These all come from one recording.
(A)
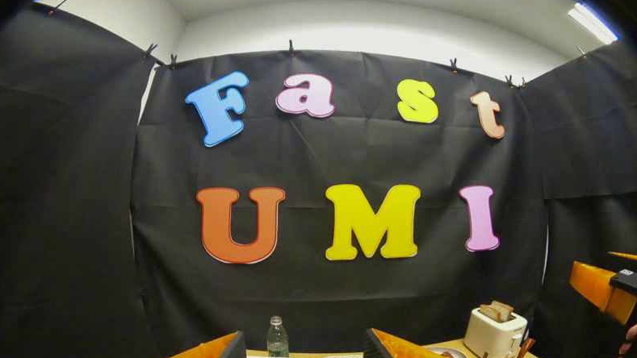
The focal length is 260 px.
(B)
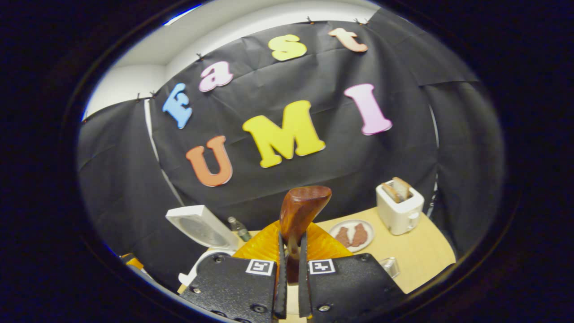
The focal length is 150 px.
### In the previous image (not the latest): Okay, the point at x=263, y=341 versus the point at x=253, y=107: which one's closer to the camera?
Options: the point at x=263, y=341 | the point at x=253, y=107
the point at x=263, y=341

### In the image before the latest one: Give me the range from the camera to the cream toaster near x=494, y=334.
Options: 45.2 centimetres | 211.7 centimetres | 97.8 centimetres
45.2 centimetres

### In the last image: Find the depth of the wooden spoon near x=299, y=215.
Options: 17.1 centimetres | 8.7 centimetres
8.7 centimetres

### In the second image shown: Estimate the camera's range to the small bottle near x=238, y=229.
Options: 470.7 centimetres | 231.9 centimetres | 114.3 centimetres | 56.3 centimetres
56.3 centimetres

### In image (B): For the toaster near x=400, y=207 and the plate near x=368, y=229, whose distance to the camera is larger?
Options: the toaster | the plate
the plate

